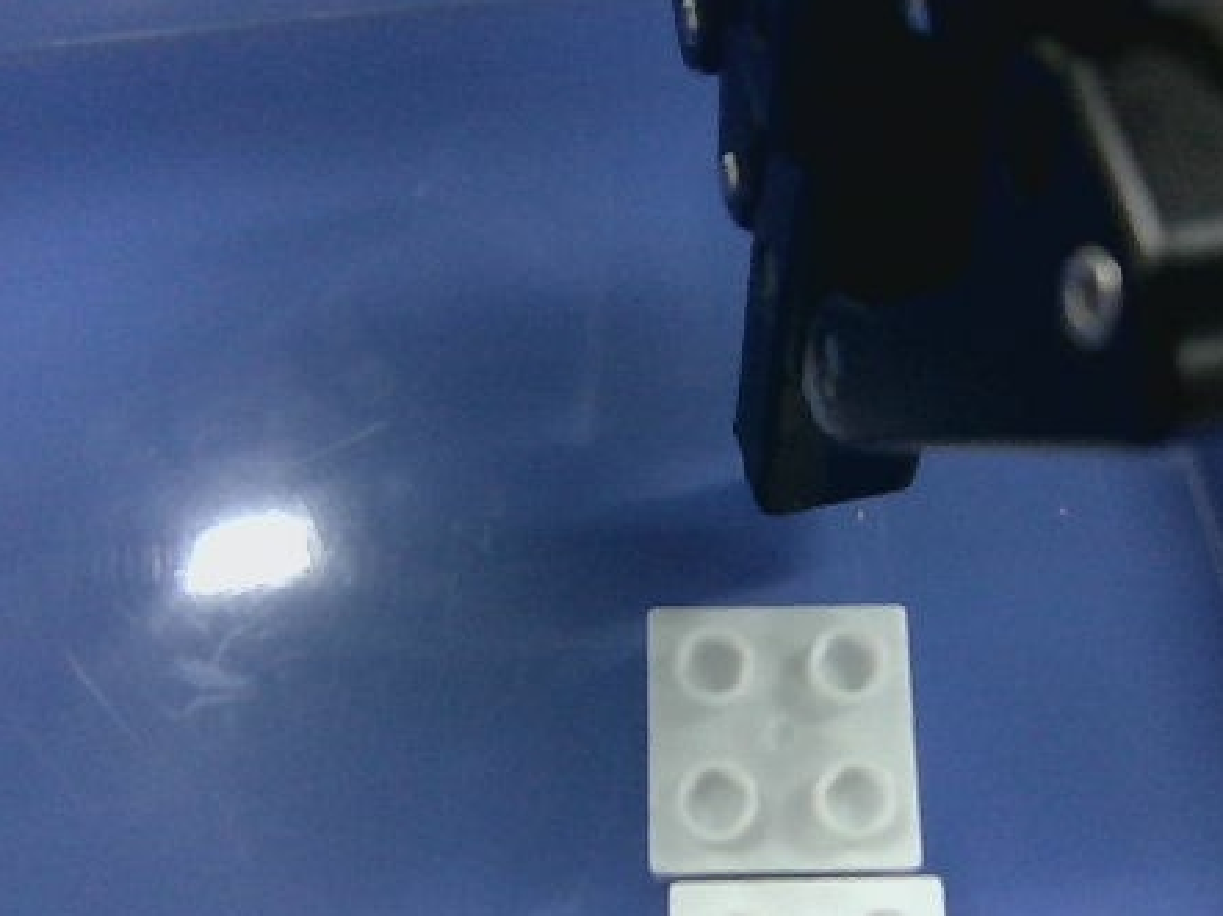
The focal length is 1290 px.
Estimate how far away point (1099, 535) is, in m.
0.182
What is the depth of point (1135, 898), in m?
0.167
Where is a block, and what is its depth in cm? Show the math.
Position in the image: (781, 709)
Endpoints: (780, 609), (786, 872)
Size in pixels = √((786 − 780)² + (872 − 609)²) = 263 px
Physical size ≈ 3.2 cm
Depth = focal length × physical size / size in pixels = 1290 × 3.2 / 263 = 15.7 cm
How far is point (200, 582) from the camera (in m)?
0.179
